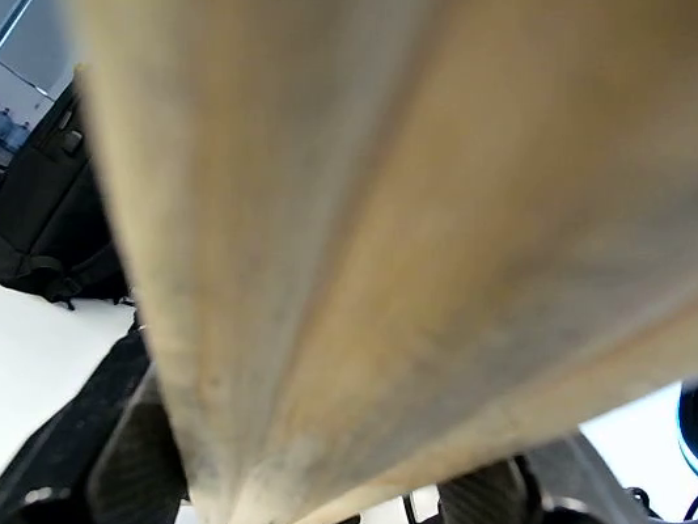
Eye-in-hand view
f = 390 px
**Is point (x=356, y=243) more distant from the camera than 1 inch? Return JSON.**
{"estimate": true}

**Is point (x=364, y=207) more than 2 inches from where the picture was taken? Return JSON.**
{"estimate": true}

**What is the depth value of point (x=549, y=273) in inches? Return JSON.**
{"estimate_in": 2.4}

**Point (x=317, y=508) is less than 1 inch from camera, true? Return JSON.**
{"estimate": false}

